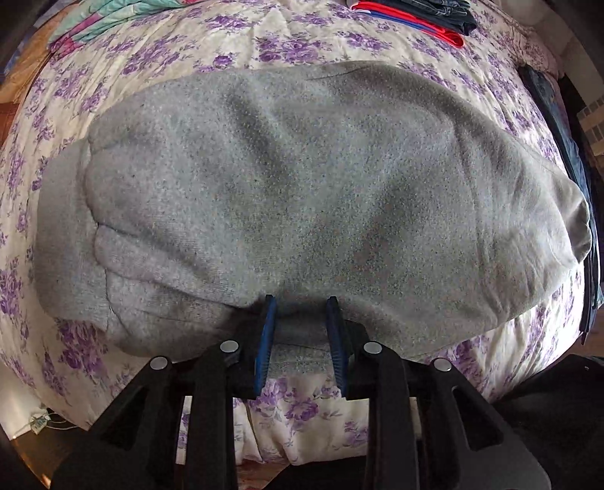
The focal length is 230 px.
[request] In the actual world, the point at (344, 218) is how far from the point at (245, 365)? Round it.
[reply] About 9 centimeters, straight-line.
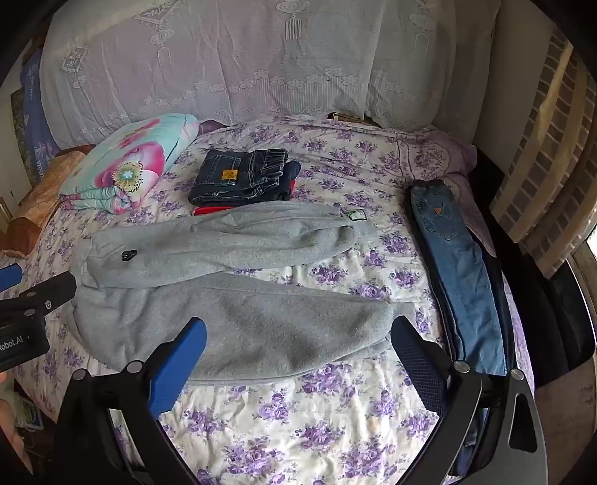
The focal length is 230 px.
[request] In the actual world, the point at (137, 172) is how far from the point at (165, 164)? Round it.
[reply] About 13 centimeters, straight-line.
